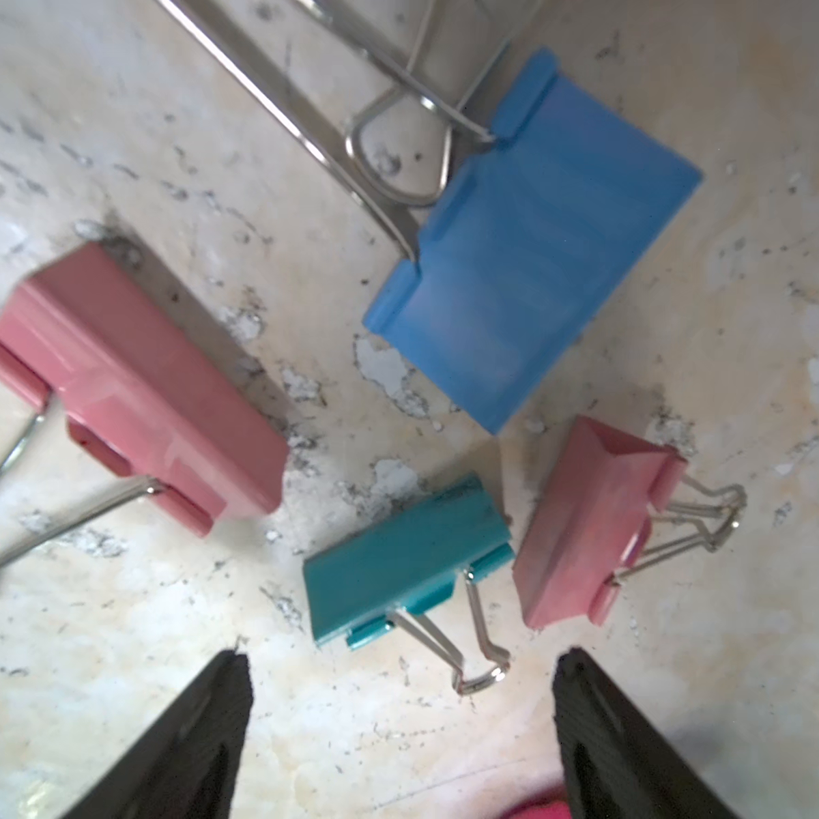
Ignoring the half of the frame that the blue clip at pixel (555,209) is missing from, which half remains to look at, left or right? Answer: right
If the robot pushed the pink binder clip at pixel (82,342) sideways toward the teal binder clip at pixel (387,575), would it push to the left or right, as seen by the camera? Answer: right
If the teal binder clip at pixel (387,575) is nudged a bit to the left in the camera view, does the horizontal gap between it and the pink binder clip at pixel (82,342) shrink? Answer: yes
If this were one lens of a stereo pair, which would show the smaller disparity between left and right images: the teal binder clip at pixel (387,575) or the pink binder clip at pixel (82,342)? Answer: the teal binder clip
If the image is revealed gradually from the bottom up, which of the teal binder clip at pixel (387,575) or the blue clip at pixel (555,209) appears first? Answer: the teal binder clip
Of the statements the pink binder clip at pixel (82,342) is nearer or the teal binder clip at pixel (387,575) is nearer, regarding closeness to the lens, which one holds? Answer: the pink binder clip is nearer
